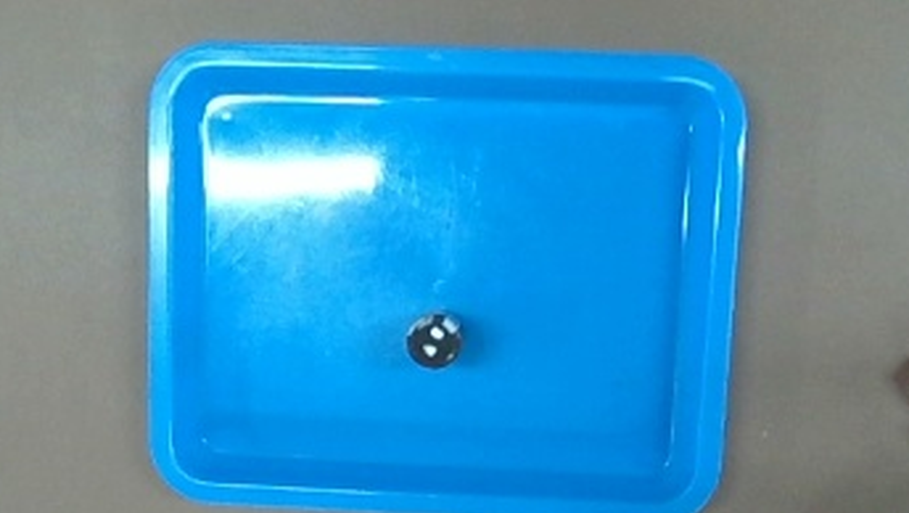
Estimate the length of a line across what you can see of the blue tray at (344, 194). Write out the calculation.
Physical size ≈ 33.3 cm
Opposite edges: (151, 274), (732, 292)
Size in the image = √((732 − 151)² + (292 − 274)²) = 581 px
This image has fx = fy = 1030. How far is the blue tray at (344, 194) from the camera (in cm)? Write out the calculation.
Depth = focal length × physical size ÷ size in the image = 1030 × 33.3 ÷ 581 = 59.0 cm
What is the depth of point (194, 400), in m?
0.62
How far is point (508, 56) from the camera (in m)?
0.56
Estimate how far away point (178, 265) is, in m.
0.60
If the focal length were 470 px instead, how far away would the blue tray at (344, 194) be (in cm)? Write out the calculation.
Depth = focal length × physical size ÷ size in the image = 470 × 33.3 ÷ 581 = 26.9 cm
